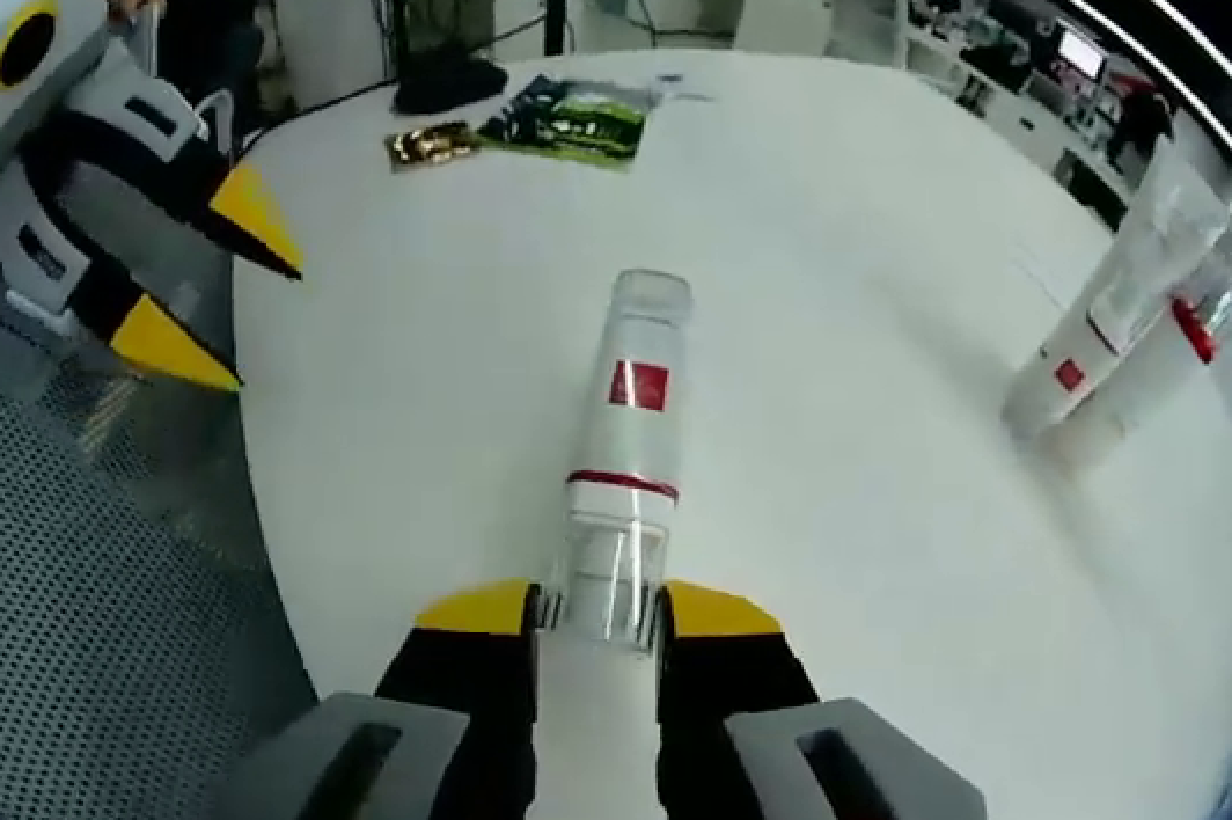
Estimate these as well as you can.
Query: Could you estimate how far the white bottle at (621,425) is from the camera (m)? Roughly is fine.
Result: 0.13 m
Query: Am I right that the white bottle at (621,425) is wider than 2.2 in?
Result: nope
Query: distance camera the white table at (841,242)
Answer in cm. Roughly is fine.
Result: 28 cm
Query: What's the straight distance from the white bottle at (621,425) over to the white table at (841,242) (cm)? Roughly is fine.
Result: 24 cm
